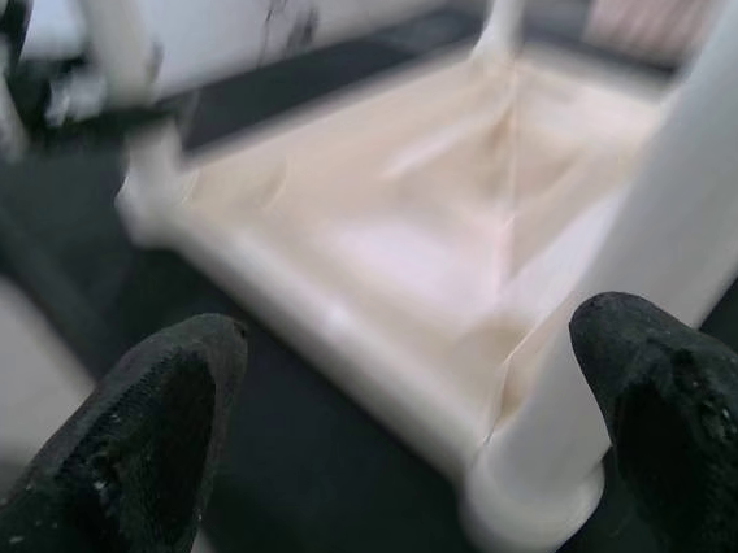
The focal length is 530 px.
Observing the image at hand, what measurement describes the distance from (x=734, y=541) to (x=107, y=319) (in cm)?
35.1

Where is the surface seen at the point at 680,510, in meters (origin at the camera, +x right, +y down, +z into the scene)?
(0.041, 0.031, 0.070)

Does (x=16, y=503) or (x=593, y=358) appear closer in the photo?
(x=16, y=503)

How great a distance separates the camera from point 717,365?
67mm

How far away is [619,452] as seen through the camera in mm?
84

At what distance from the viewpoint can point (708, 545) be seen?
6.6 cm

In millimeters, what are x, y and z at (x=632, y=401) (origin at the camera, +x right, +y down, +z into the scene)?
(39, 19, 79)

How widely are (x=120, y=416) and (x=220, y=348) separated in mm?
23

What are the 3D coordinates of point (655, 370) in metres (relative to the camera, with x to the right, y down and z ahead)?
(0.040, 0.013, 0.074)

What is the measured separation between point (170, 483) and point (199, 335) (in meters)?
0.023

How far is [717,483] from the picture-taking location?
64mm

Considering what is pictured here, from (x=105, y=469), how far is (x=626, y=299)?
0.086 m

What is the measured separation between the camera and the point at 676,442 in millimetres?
70

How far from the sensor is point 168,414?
0.231ft

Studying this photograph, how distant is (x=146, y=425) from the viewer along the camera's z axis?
0.066 meters

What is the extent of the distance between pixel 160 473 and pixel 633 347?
0.070m

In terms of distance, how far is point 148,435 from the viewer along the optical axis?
6.6cm

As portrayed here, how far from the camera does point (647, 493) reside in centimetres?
7.7
